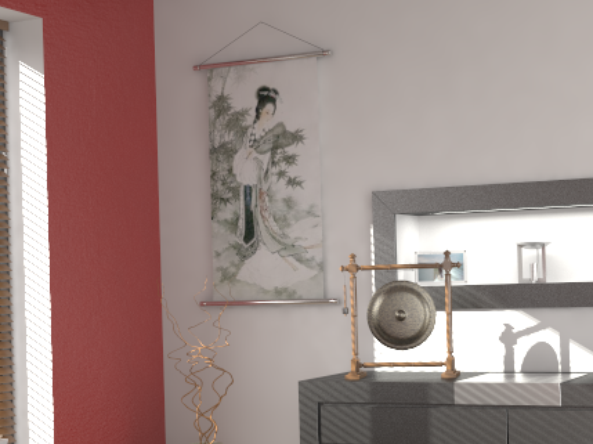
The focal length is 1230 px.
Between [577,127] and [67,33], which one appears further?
[67,33]

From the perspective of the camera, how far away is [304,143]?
5407mm

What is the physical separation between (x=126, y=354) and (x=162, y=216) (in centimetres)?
69

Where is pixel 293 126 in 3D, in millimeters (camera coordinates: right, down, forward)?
(-10, -420, 5437)

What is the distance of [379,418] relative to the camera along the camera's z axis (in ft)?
15.1

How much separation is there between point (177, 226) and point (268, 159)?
0.57 meters

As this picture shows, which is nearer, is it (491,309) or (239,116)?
(491,309)

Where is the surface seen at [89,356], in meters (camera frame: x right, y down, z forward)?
(-0.88, 0.57, 5.26)

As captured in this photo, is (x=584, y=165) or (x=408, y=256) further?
(x=408, y=256)

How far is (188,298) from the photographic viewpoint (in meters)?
5.69

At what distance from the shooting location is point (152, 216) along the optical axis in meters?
5.73

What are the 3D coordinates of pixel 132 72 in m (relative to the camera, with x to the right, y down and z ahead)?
(-0.74, -0.68, 5.64)

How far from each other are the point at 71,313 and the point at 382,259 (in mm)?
1324

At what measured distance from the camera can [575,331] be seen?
4831 mm

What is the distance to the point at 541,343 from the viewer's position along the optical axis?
4.90 meters

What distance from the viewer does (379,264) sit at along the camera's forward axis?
5219 millimetres

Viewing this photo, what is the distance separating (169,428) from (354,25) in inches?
80.0

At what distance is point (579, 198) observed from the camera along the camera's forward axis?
4822 mm

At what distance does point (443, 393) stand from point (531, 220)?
1.05m

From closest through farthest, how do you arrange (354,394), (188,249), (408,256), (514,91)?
(354,394)
(514,91)
(408,256)
(188,249)

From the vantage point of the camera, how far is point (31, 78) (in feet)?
16.8

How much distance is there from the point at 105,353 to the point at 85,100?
109 centimetres

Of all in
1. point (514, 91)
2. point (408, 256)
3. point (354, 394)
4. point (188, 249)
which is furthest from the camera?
point (188, 249)
